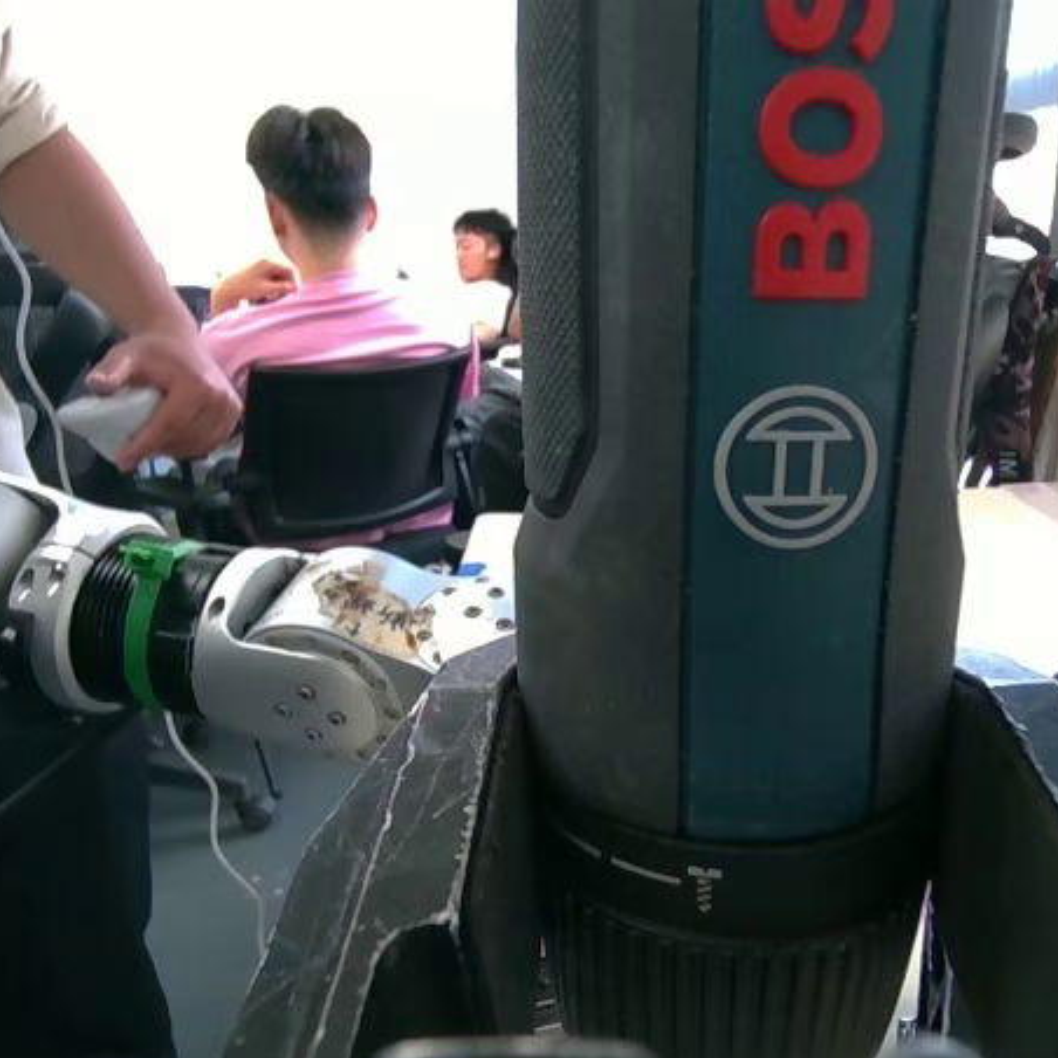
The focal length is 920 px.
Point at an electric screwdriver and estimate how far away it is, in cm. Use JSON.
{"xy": [747, 298], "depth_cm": 6.1}
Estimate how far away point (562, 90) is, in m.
0.062
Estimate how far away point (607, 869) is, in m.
0.077
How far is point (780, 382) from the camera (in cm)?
6.2
